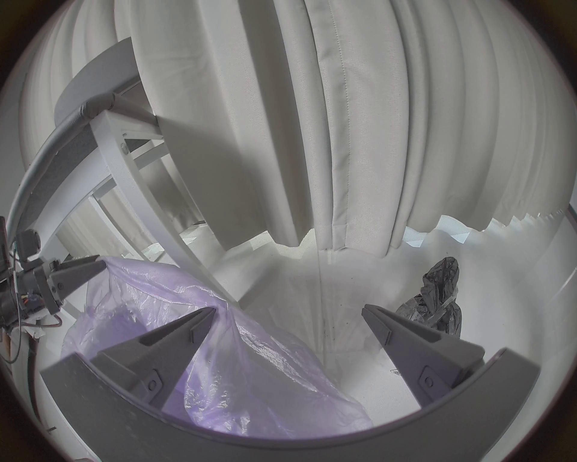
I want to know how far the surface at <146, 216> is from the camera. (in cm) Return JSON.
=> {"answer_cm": 15.1}
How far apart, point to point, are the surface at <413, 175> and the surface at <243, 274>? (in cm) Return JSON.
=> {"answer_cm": 46.5}
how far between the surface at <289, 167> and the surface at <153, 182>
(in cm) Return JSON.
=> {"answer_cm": 54.0}
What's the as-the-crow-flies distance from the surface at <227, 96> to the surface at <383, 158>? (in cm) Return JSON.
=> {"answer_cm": 32.6}
